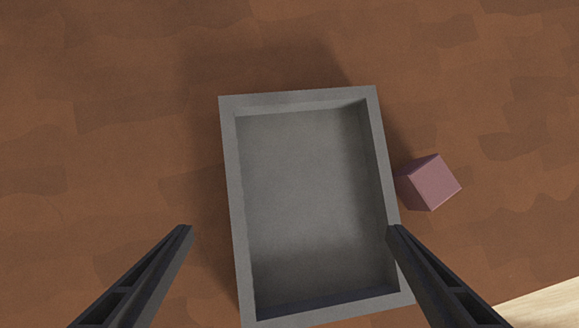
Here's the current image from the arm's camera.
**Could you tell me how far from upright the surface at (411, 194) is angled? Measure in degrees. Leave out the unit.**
0

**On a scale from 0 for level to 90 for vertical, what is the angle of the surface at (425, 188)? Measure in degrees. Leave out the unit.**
0

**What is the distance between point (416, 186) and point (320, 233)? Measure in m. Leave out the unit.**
0.049

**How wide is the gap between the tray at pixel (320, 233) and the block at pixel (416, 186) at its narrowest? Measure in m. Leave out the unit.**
0.007

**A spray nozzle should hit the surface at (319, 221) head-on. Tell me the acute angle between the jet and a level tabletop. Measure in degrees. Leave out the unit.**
90

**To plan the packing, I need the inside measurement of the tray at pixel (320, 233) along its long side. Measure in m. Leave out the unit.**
0.088

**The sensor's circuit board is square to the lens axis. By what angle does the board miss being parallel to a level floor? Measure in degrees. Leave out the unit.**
11

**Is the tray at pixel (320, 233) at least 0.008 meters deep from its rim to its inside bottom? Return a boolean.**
true

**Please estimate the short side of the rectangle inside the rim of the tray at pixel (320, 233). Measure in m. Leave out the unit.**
0.062

